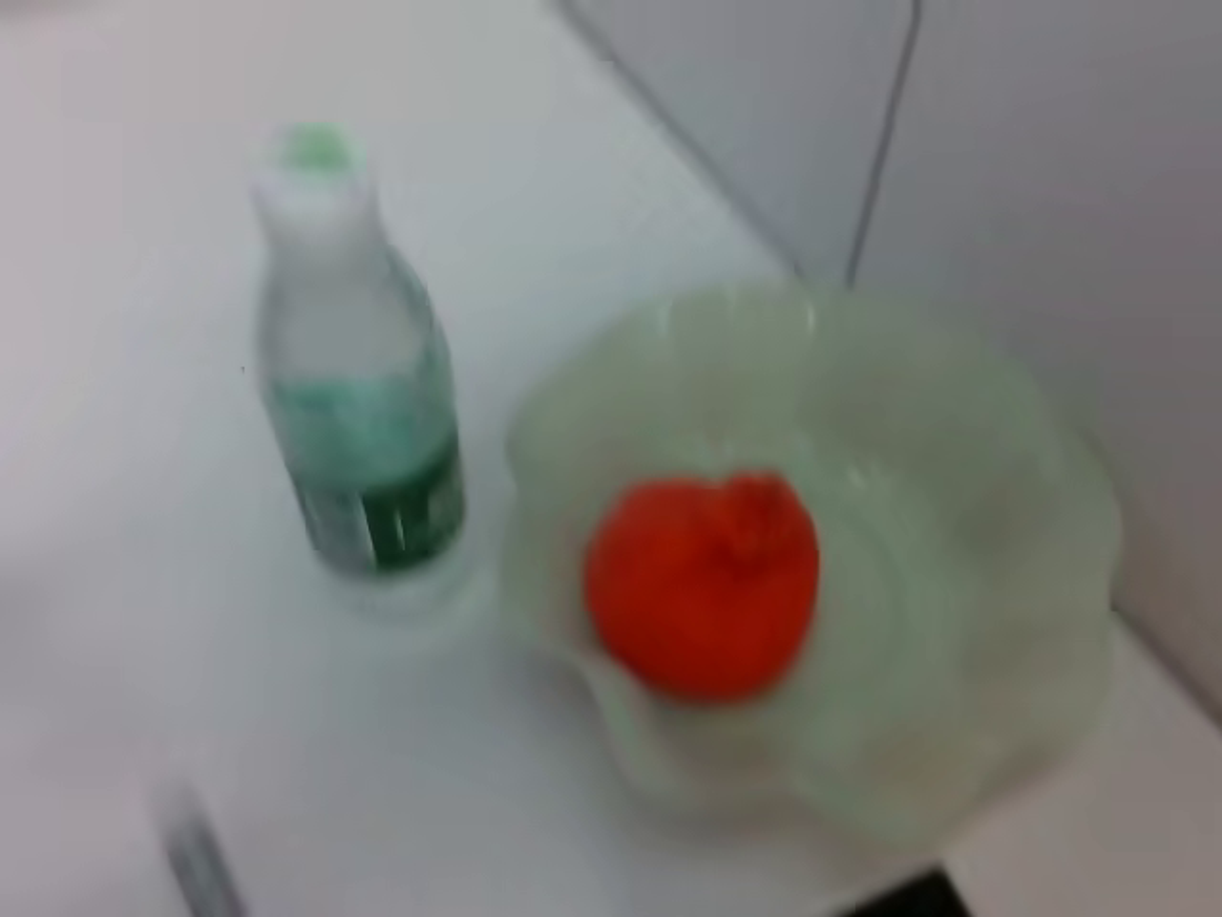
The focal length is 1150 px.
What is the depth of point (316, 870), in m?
0.384
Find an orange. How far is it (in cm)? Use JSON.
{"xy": [705, 583], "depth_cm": 38.7}
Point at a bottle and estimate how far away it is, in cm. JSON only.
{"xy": [365, 430], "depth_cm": 36.2}
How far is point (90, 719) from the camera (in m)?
0.413
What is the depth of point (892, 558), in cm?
45.8
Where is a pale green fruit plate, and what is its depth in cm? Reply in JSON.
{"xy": [993, 480], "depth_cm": 44.3}
